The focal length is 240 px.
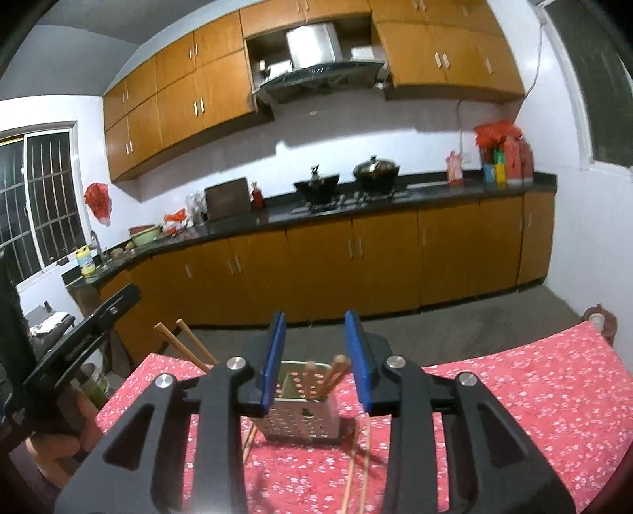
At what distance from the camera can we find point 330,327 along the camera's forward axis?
1.585 metres

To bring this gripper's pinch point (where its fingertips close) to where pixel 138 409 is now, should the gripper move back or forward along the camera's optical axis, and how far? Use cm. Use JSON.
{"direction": "back", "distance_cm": 7.9}

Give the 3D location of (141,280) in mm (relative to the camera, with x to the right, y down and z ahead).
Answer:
(-1293, 170, 1464)

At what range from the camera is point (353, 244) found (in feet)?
4.501

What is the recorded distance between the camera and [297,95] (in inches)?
58.30

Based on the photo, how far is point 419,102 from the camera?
58.48 inches

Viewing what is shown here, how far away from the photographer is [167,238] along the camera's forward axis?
5.819ft

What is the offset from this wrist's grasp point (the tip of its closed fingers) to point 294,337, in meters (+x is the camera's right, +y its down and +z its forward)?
(-0.142, 0.490, 1.430)

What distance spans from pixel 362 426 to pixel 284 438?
5.00 inches

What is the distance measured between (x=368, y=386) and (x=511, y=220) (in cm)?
168.5

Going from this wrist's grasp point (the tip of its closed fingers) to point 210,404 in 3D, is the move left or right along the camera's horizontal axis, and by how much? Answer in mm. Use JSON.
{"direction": "left", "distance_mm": 33}

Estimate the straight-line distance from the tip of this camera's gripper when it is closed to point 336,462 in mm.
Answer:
299

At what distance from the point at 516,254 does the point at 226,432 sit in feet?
6.027

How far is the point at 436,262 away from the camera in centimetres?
134.9

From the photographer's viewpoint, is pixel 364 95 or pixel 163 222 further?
pixel 163 222

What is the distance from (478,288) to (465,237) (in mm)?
406

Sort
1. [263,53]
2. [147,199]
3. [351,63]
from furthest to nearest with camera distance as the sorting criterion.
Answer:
1. [147,199]
2. [263,53]
3. [351,63]

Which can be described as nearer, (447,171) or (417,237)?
(417,237)

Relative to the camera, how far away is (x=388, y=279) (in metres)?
1.428

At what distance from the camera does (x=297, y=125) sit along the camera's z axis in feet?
5.517

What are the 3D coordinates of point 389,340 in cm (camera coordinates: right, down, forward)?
(43.6, 48.9, 134.3)

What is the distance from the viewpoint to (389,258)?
1.378 m

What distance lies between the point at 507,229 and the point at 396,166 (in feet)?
2.779

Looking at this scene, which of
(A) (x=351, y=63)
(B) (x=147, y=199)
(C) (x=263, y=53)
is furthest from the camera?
(B) (x=147, y=199)

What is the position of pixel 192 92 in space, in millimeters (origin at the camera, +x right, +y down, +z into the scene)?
(-895, -1208, 1299)

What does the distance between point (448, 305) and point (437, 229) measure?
583 mm

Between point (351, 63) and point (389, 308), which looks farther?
point (389, 308)
